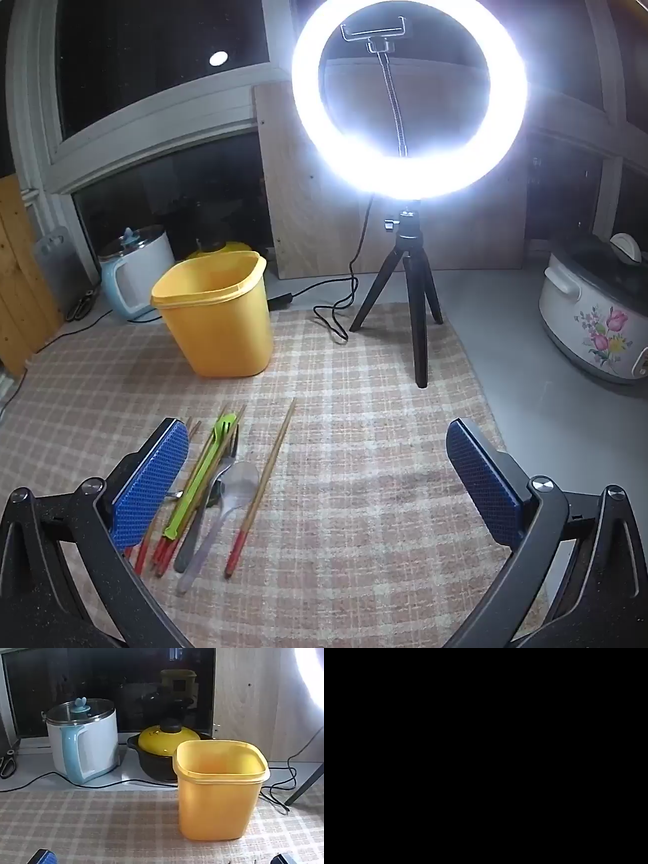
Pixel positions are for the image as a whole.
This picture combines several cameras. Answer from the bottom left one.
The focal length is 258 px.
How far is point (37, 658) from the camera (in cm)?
60.8
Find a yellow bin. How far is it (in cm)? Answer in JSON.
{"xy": [218, 793], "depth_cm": 35.7}
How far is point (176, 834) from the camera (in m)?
0.44
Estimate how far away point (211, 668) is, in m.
0.65
